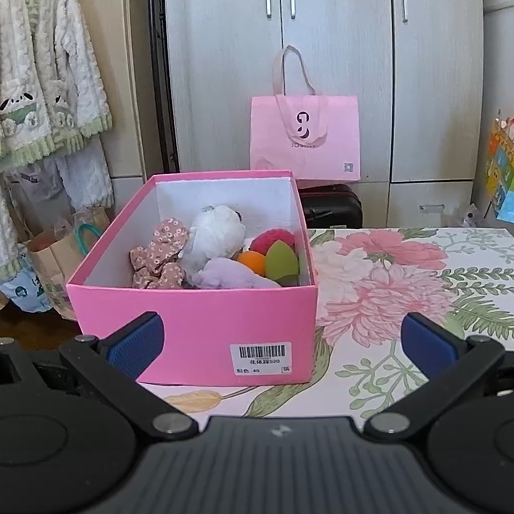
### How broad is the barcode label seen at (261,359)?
5.1 cm

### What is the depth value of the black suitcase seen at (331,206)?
103.7 cm

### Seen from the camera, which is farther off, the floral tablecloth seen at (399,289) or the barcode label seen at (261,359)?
the floral tablecloth

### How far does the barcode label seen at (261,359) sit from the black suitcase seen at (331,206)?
77.6 cm

